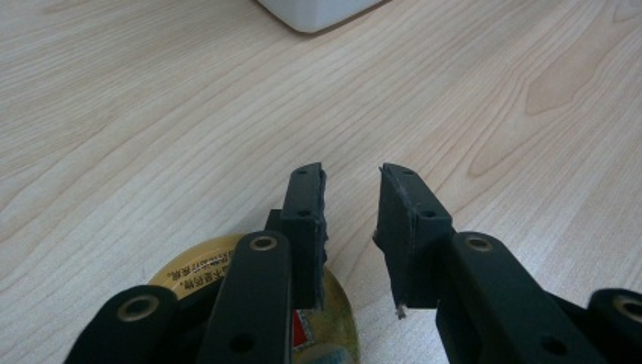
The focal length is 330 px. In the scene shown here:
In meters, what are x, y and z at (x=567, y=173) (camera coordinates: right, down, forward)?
(0.122, -0.004, 0.162)

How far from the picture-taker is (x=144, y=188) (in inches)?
5.49

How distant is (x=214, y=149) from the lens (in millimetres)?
151

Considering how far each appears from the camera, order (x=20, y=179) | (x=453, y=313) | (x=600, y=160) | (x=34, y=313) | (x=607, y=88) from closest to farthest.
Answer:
(x=453, y=313), (x=34, y=313), (x=20, y=179), (x=600, y=160), (x=607, y=88)

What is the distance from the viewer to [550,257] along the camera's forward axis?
14.0 cm

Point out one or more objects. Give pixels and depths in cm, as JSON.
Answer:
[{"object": "red label", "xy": [199, 266], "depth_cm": 8.7}]

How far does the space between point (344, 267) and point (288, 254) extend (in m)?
0.066

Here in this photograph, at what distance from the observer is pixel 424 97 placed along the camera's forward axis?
17.7 centimetres

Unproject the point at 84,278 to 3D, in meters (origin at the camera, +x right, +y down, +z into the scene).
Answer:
(-0.088, 0.036, 0.121)

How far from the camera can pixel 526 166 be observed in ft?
0.531

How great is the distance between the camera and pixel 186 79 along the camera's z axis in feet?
0.556

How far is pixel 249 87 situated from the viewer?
0.170 meters

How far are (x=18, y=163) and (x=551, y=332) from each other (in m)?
0.191

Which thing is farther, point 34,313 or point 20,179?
point 20,179

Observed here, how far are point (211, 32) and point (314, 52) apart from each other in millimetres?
60

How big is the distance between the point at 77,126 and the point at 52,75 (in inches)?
1.50

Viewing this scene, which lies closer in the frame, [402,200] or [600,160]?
[402,200]

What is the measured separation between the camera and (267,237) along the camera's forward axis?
0.075 m
